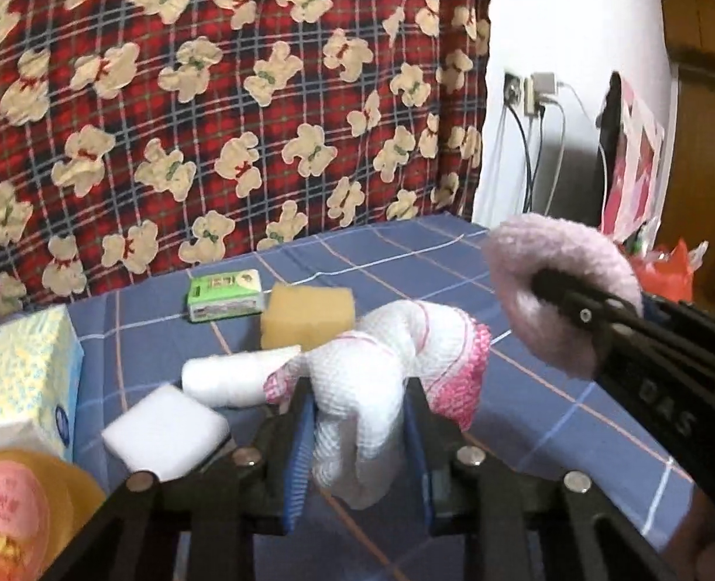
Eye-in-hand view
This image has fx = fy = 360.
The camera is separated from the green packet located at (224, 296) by 29.9 cm.
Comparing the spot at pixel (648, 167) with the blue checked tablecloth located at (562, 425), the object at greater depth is the spot at pixel (648, 167).
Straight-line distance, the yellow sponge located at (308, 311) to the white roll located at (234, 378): 7.0 cm.
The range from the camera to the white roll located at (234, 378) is 20.6 cm.
